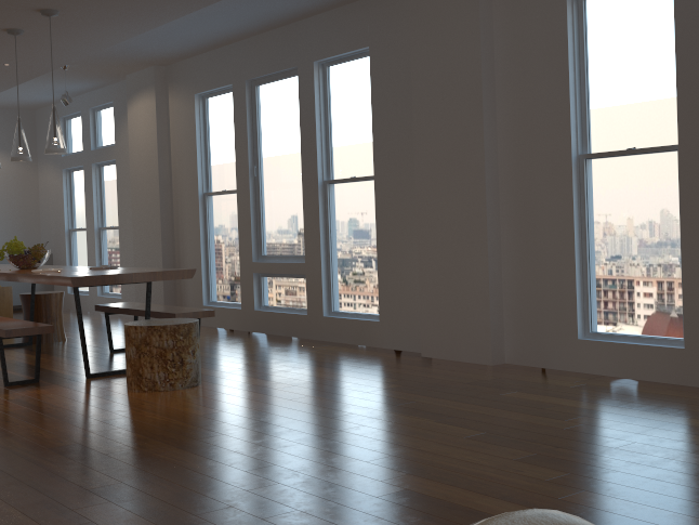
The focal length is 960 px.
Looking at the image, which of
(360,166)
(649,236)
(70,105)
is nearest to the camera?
(649,236)

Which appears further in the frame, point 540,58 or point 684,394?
point 540,58

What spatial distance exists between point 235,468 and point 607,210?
2998 millimetres

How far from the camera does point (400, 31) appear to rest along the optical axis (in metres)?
7.07

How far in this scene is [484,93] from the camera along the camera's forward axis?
248 inches

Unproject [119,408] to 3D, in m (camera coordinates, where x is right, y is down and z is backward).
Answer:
(-1.27, 0.80, -5.30)

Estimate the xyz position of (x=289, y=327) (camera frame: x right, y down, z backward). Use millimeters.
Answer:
(-529, 571, -8456)

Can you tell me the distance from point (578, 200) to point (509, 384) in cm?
124

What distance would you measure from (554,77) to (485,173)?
77 centimetres

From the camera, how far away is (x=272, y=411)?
16.5 ft

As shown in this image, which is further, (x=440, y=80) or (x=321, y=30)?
(x=321, y=30)

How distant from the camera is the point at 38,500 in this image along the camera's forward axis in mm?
3519

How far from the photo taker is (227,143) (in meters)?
9.35

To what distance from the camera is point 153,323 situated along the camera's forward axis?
235 inches

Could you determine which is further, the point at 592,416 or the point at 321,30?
the point at 321,30

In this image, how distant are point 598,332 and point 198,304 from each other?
4926mm

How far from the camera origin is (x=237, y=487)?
3.59m

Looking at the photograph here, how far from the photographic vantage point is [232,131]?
927 cm

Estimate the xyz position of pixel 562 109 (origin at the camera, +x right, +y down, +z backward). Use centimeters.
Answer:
(131, -94, -592)

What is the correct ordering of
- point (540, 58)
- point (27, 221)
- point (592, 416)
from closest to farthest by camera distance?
1. point (592, 416)
2. point (540, 58)
3. point (27, 221)

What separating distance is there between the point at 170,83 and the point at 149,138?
0.62 meters

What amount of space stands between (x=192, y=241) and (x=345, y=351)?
9.98 feet

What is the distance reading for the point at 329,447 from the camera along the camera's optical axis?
4185 mm
